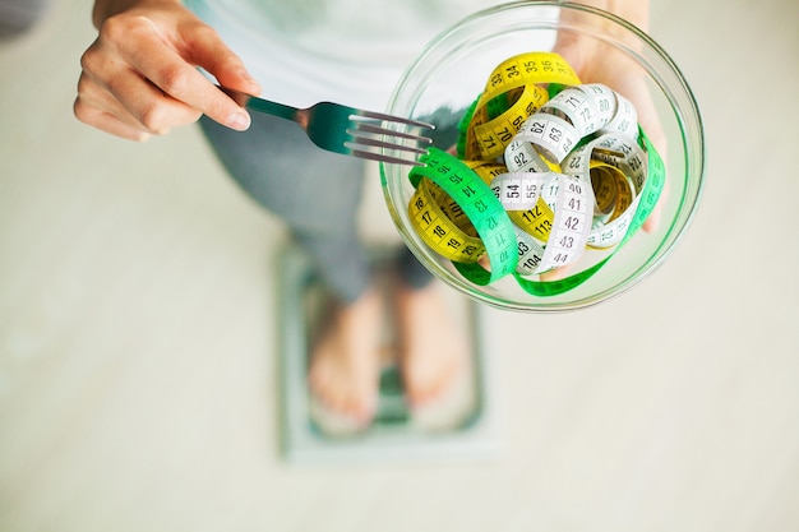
Confirm or deny: the digital scale at (393,415) is wider than 0.4 m. Return JSON.
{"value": false}
What's the camera depth reading for the digital scale at (393,415) in m? Return JSON.
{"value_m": 1.58}
